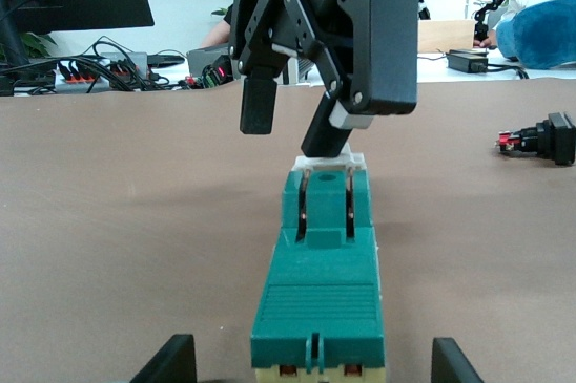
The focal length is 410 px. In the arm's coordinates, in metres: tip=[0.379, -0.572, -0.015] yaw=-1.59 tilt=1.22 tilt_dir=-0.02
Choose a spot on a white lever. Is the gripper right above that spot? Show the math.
White lever: at (333, 162)
Going straight down, the gripper lands at: (314, 359)
Gap right in the image ≈ 0.009 m
Gap up in the image ≈ 0.089 m
Image right, in the arm's axes = (cos(yaw), sin(yaw)) = (cos(-1.59), sin(-1.59)) = (-0.019, -1.000)
Image up, in the arm's axes = (-sin(yaw), cos(yaw)) = (1.000, -0.019)
Move = gap right × image right + gap up × image up = 0.009 × (-0.019, -1.000) + 0.089 × (1.000, -0.019) = (0.089, -0.011) m
Target = tip + move = (0.379, -0.572) + (0.089, -0.011) = (0.468, -0.583) m
Length of the move = √(0.089² + (-0.011)²) = 0.090 m
Lined up (within 0.02 m)? 0.090 ≥ 0.02, so no
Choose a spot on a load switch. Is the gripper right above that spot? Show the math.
Load switch: at (321, 306)
Going straight down, the gripper lands at: (314, 359)
Gap right in the image ≈ 0.004 m
Gap up in the image ≈ -0.013 m (as if seen from straight overhead; perspective puts the point's pixel above the landing spot)
Image right, in the arm's axes = (cos(yaw), sin(yaw)) = (cos(-1.59), sin(-1.59)) = (-0.019, -1.000)
Image up, in the arm's axes = (-sin(yaw), cos(yaw)) = (1.000, -0.019)
Move = gap right × image right + gap up × image up = 0.004 × (-0.019, -1.000) + (-0.013) × (1.000, -0.019) = (-0.013, -0.004) m
Target = tip + move = (0.379, -0.572) + (-0.013, -0.004) = (0.366, -0.576) m
Length of the move = √((-0.013)² + (-0.004)²) = 0.014 m
Lined up (within 0.02 m)? 0.014 < 0.02, so yes
